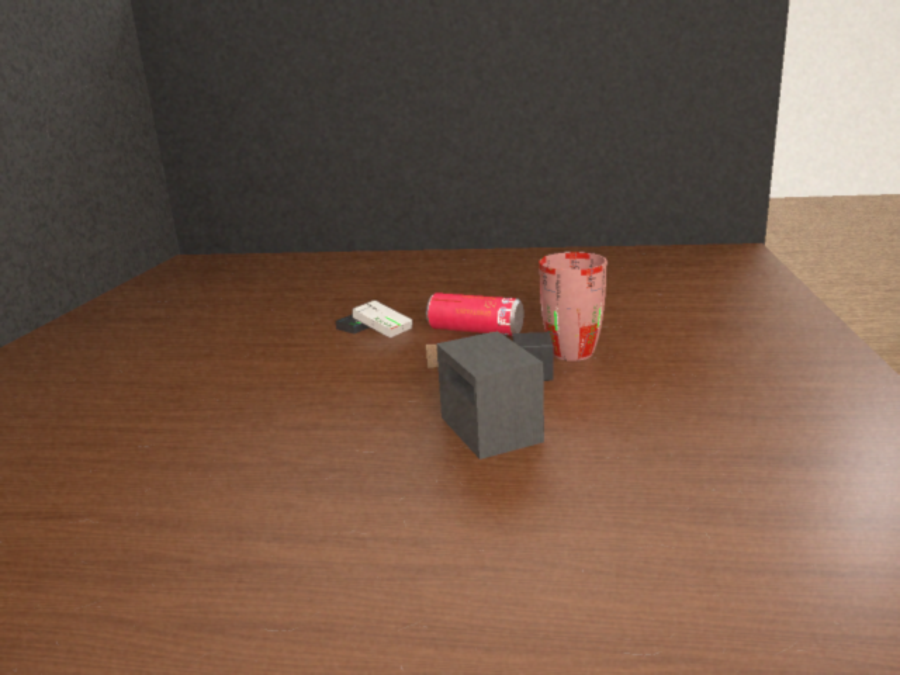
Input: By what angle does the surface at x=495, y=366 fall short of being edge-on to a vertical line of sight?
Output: about 88°
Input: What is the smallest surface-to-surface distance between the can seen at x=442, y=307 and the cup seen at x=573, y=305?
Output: about 5.4 cm
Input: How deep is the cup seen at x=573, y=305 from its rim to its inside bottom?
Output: about 12.2 cm
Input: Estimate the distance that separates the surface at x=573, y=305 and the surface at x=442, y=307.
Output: about 21.9 cm
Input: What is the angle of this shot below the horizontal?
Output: about 21°
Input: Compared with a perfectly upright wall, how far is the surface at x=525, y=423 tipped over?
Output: about 0°
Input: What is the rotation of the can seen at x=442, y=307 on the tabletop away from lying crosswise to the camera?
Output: about 22°
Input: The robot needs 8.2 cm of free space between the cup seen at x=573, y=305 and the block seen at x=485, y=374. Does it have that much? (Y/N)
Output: Y
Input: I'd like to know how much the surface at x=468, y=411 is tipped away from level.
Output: about 90°
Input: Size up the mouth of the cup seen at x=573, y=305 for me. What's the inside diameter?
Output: about 8.1 cm
